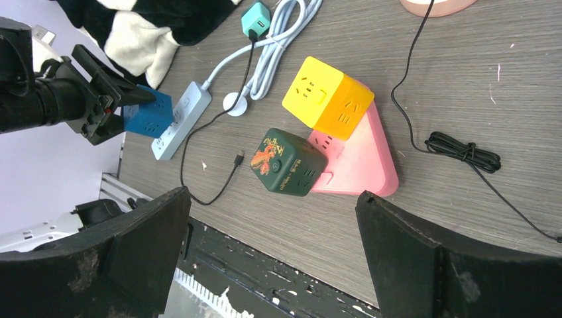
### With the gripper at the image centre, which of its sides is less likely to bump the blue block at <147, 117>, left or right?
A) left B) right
B

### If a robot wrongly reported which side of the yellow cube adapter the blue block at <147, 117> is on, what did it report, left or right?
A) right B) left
A

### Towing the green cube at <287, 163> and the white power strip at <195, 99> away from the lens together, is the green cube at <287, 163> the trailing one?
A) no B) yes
B

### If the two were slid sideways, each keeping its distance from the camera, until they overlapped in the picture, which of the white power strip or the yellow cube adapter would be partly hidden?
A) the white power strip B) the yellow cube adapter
A

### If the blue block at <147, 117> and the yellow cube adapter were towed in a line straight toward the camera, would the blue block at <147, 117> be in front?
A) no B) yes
A

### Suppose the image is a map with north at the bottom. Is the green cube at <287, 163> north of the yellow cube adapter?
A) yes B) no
A

